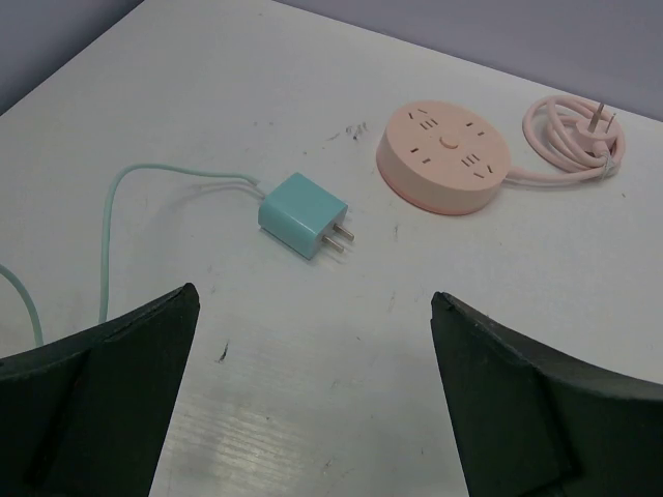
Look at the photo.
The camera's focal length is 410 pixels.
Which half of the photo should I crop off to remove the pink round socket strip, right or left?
Right
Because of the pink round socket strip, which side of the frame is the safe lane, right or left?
Left
